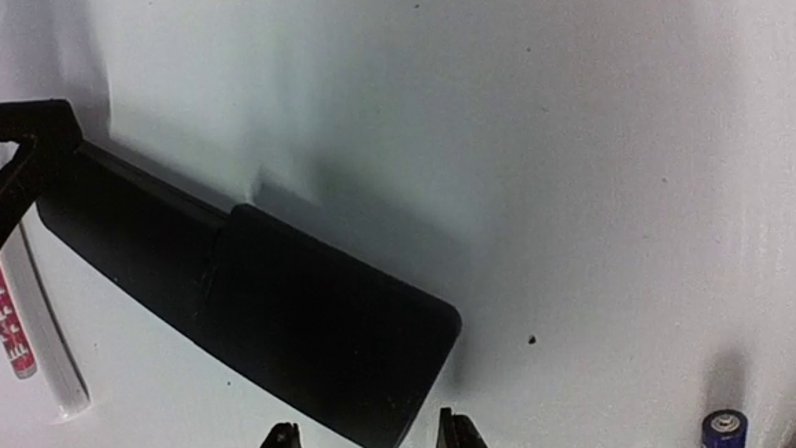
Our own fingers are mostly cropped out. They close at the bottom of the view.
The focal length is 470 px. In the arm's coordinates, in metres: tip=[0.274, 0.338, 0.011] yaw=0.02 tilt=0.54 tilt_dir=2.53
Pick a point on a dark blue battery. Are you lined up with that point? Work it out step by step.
Dark blue battery: at (723, 443)
Where the gripper would land: (369, 440)
Gap right in the picture: about 0.075 m
Gap up in the picture: about 0.006 m
Picture right, in the arm's axes = (cos(yaw), sin(yaw)) = (cos(0.02), sin(0.02)) = (1.000, 0.020)
Picture up, in the arm's axes = (-sin(yaw), cos(yaw)) = (-0.020, 1.000)
Move = gap right * picture right + gap up * picture up = 0.075 * (1.000, 0.020) + 0.006 * (-0.020, 1.000) = (0.075, 0.007) m
Goal = tip + move = (0.274, 0.338) + (0.075, 0.007) = (0.349, 0.345) m
Length of the move = sqrt(0.075^2 + 0.007^2) = 0.075 m
Lined up (within 0.02 m)? 0.075 >= 0.02, so no
